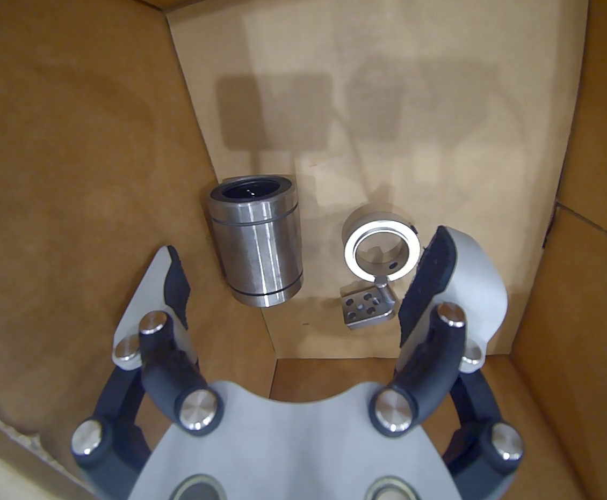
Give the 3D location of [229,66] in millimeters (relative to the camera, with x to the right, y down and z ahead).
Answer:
(-43, -104, 136)

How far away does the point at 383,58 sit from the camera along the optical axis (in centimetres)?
12.5

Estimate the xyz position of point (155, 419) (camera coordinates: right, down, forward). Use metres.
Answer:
(-0.062, 0.071, 0.107)

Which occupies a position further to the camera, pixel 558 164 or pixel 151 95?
pixel 558 164

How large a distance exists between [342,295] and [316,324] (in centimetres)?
4.2

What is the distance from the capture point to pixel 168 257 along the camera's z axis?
0.110m

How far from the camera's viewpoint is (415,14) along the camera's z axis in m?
0.113

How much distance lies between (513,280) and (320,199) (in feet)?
0.522

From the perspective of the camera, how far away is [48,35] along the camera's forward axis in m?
0.071

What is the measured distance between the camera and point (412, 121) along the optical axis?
0.456ft

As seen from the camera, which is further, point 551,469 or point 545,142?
point 551,469

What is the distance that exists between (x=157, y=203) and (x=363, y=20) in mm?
138

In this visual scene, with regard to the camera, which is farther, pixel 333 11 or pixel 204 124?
pixel 204 124

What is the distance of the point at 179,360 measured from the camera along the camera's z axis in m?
0.071

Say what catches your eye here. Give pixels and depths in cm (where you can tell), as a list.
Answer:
- ring [349, 255]
- steel cylinder [255, 240]: 13.4 cm
- drilled block [362, 309]: 19.5 cm

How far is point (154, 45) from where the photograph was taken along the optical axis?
12.0cm

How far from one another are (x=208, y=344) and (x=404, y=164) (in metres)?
0.160

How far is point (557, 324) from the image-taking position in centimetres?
16.5
